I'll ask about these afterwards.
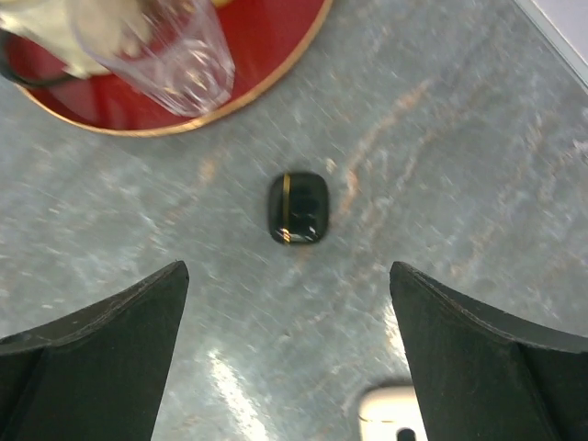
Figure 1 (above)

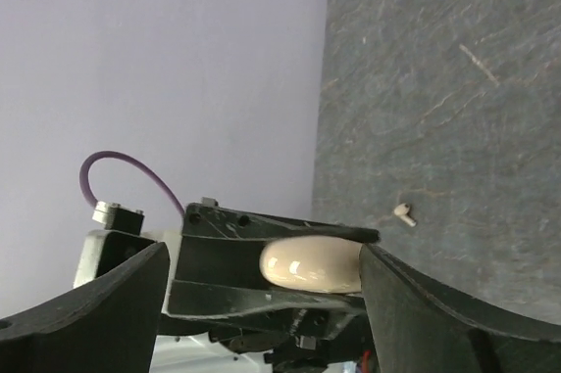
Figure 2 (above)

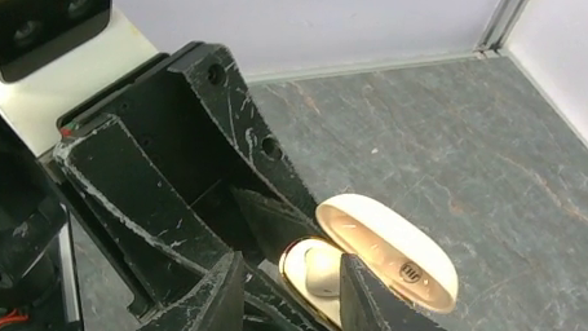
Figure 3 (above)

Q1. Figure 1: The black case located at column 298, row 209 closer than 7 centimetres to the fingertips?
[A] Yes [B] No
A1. [B] No

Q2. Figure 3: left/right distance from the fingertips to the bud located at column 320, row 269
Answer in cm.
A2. right by 0.9 centimetres

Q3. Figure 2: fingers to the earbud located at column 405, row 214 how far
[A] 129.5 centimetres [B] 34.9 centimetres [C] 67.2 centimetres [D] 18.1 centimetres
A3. [B] 34.9 centimetres

